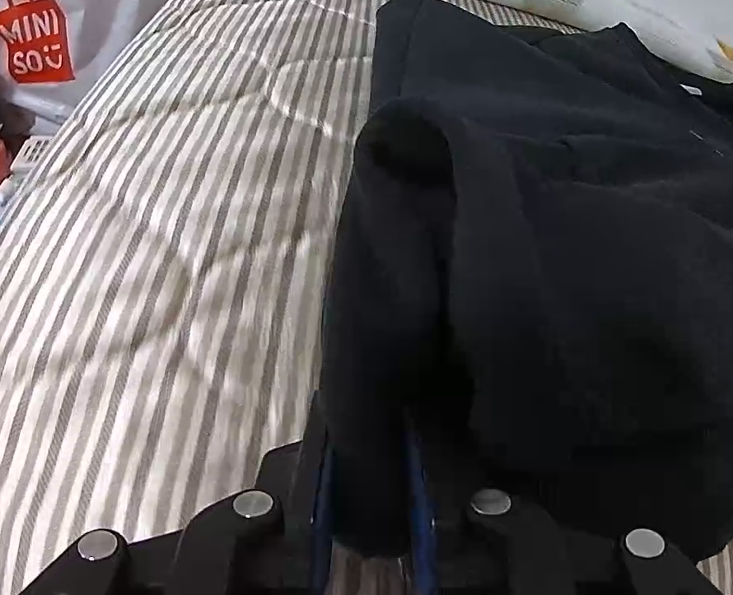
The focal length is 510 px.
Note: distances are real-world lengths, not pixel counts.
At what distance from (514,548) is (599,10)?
0.501 metres

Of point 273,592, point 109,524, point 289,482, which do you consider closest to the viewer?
point 273,592

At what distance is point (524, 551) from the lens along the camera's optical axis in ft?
0.219

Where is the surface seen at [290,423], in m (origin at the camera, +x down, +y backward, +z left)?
(0.039, -0.150, 0.023)

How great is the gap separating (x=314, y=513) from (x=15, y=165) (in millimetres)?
471

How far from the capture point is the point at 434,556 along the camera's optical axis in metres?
0.071

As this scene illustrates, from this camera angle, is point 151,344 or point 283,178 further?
point 283,178

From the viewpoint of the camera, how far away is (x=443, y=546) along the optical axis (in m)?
0.072

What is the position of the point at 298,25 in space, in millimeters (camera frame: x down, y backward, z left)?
(-185, -306, 47)

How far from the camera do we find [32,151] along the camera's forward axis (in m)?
0.394

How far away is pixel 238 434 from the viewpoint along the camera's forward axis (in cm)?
14.4

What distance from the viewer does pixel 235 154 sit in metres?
0.218

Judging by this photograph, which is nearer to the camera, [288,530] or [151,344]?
[288,530]

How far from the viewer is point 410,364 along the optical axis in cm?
10.7

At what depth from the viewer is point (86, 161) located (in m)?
0.201

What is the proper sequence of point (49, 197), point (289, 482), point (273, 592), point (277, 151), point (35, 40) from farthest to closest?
point (35, 40)
point (277, 151)
point (49, 197)
point (289, 482)
point (273, 592)

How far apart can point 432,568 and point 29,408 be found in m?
0.134

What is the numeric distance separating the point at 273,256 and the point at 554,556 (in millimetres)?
148

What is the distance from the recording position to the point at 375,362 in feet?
0.351

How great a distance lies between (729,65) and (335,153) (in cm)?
49.8

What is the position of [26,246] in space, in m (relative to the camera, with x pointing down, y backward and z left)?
(-0.019, -0.168, 0.136)

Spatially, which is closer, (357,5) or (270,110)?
(270,110)

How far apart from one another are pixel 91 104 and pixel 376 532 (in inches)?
9.73
